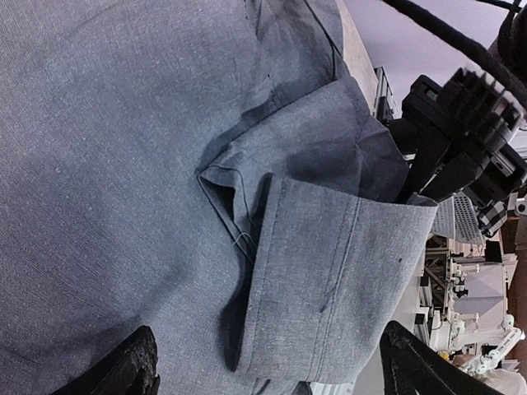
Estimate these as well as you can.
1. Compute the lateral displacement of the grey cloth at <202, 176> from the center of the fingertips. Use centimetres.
About 3.0 centimetres to the left, I think.
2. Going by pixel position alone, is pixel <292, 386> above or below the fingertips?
Pixel <292, 386> appears below the fingertips in the camera image.
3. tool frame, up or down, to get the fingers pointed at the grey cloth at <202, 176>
Move the gripper up.
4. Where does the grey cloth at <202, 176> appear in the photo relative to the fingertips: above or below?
The grey cloth at <202, 176> appears above the fingertips in the photo.
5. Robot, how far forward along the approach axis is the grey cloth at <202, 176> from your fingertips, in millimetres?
63 millimetres ahead.
